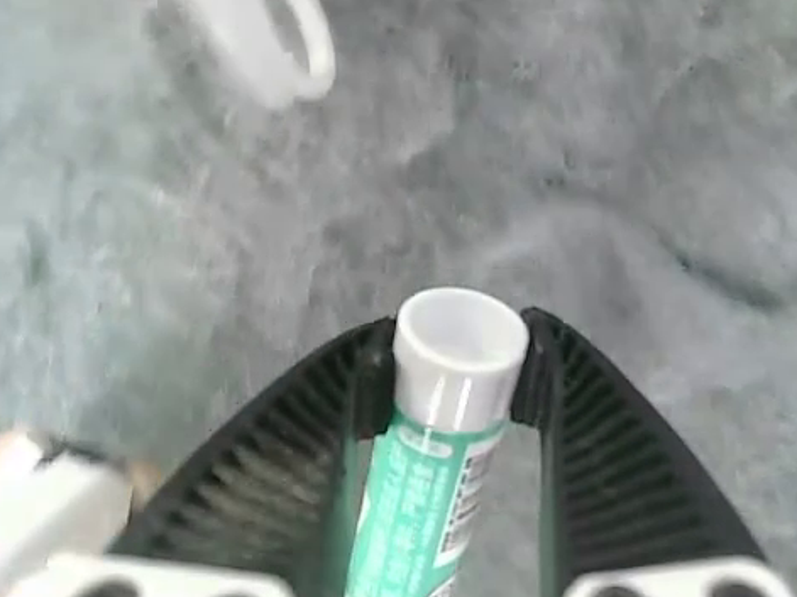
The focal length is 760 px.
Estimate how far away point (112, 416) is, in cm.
25.1
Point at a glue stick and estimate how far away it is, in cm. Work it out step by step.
Position in the image: (461, 340)
Edge pixels: (374, 448), (487, 470)
Apparent span = √((487 − 374)² + (470 − 448)²) = 115 px
Real span ≈ 1.9 cm
Depth = focal length × real span ÷ apparent span = 760 × 1.9 ÷ 115 = 12.6 cm
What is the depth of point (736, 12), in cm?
19.8
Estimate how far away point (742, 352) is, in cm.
22.0
